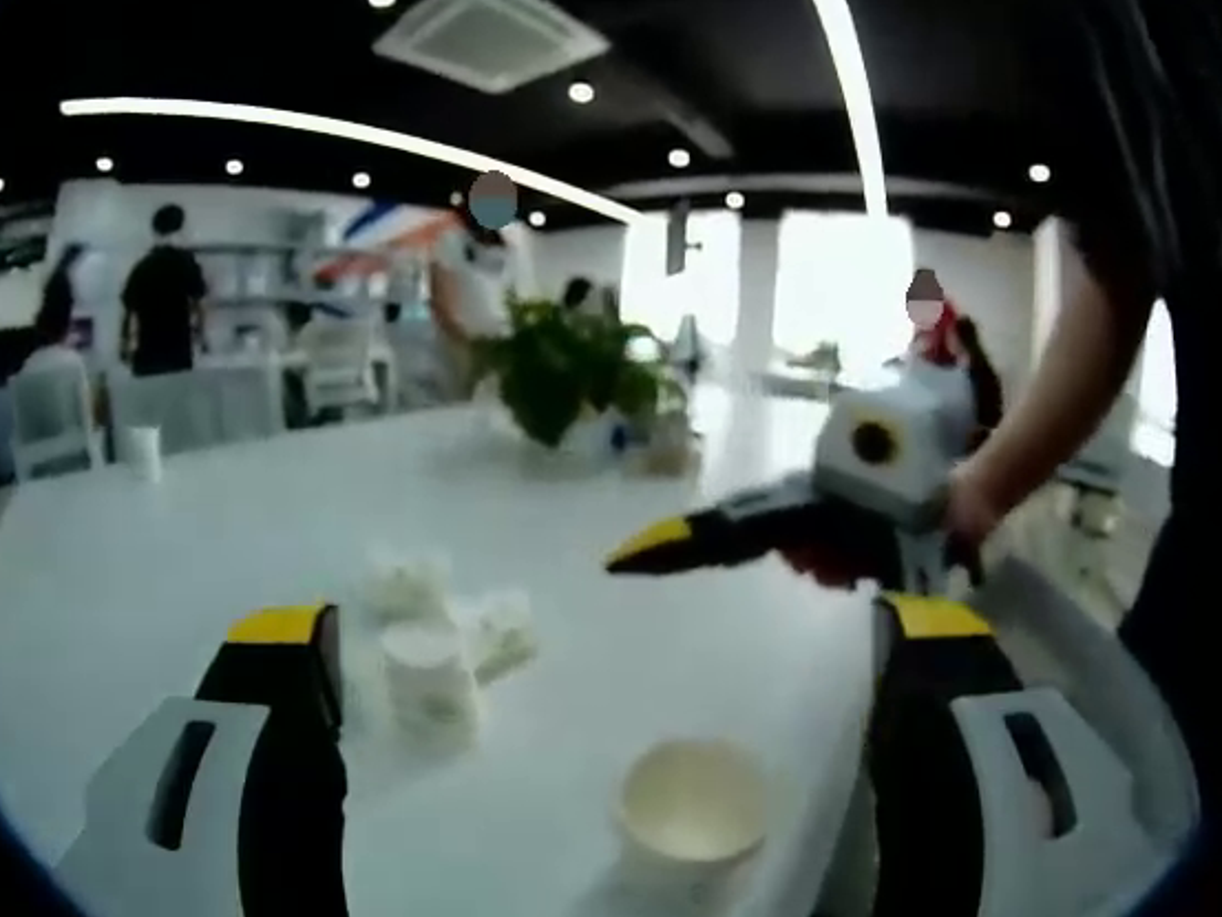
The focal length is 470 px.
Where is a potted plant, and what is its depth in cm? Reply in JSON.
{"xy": [569, 365], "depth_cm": 77.2}
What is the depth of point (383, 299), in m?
4.889
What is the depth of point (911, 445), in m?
0.186
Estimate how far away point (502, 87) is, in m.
2.364
